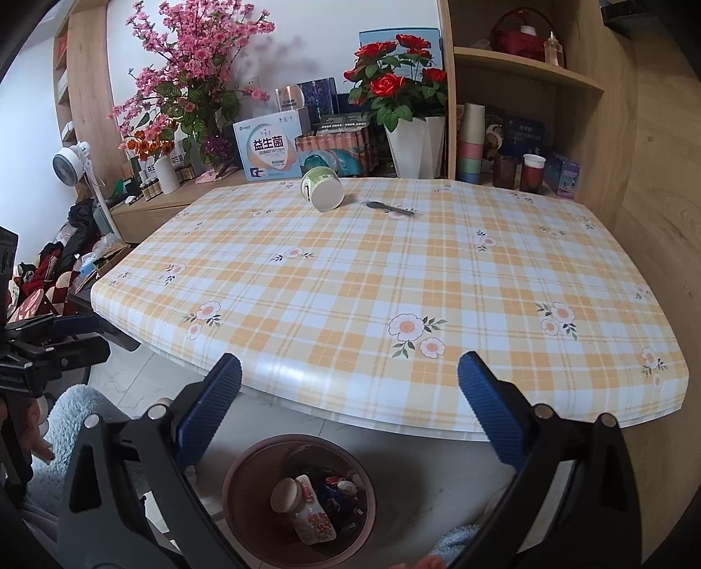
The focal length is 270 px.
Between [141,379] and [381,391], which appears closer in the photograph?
[381,391]

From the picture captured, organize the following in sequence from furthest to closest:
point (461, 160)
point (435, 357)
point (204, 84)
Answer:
1. point (204, 84)
2. point (461, 160)
3. point (435, 357)

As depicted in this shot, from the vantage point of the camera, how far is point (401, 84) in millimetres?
473

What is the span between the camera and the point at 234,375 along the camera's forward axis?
10.1 cm

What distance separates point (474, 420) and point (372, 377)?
107 millimetres

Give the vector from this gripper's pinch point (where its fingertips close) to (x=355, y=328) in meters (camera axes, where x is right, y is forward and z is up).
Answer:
(0.004, 0.168, -0.016)

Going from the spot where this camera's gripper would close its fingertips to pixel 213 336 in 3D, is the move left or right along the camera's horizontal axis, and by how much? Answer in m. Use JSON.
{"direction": "left", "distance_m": 0.174}

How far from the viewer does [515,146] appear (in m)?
0.702

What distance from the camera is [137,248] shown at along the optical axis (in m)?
0.569

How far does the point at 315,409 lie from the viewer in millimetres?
248

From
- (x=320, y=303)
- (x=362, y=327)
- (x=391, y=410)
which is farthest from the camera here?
(x=320, y=303)

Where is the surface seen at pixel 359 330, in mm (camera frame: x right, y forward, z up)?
(9, 294, -54)

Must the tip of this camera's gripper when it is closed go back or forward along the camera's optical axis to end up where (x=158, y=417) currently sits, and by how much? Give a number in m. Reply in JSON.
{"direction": "back", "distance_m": 0.070}

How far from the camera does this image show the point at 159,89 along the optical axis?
674 millimetres

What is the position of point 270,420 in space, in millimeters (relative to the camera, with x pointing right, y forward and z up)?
(-235, 685, -406)

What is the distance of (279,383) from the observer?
0.853 feet

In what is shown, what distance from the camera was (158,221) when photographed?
3.504 ft

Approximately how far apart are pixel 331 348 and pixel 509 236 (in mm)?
358

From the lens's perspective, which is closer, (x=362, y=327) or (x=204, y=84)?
(x=362, y=327)

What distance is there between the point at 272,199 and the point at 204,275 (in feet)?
0.998

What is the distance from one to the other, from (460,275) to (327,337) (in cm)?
19.4

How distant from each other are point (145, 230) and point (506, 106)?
1.779 meters

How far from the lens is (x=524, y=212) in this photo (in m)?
0.479

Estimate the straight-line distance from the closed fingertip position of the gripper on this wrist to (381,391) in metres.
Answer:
0.130

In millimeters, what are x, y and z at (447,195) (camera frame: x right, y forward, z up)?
(212, 548, 189)

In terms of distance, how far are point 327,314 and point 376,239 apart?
0.172 metres

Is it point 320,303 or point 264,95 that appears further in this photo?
point 264,95
